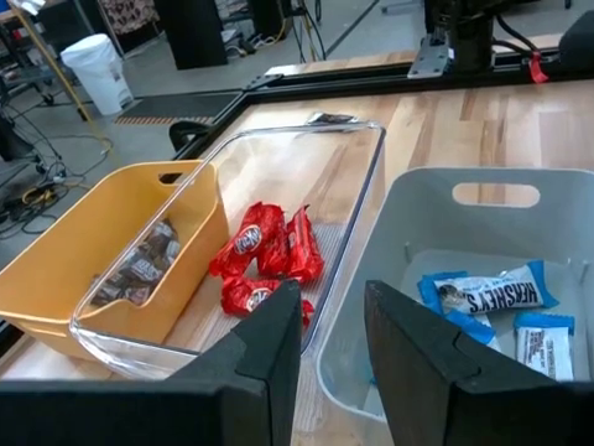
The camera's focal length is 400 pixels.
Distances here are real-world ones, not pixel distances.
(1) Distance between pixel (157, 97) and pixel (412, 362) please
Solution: 4.30 m
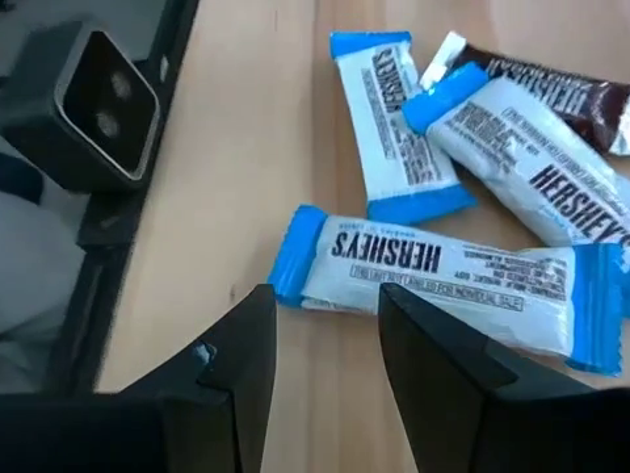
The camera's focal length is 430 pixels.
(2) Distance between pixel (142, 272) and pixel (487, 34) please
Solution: 0.17 m
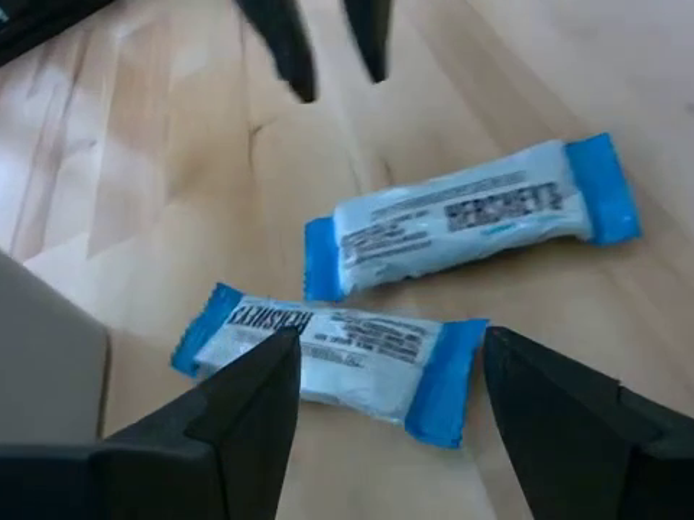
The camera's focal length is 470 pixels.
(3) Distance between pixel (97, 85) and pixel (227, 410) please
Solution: 0.32 m
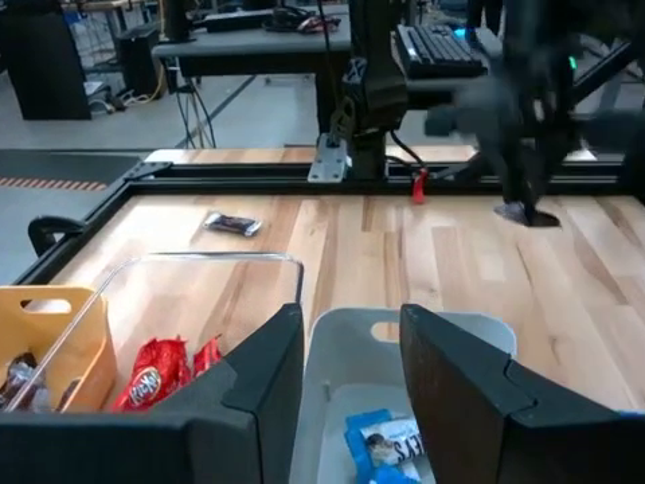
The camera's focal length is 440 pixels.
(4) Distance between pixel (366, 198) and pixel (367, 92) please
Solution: 0.15 m
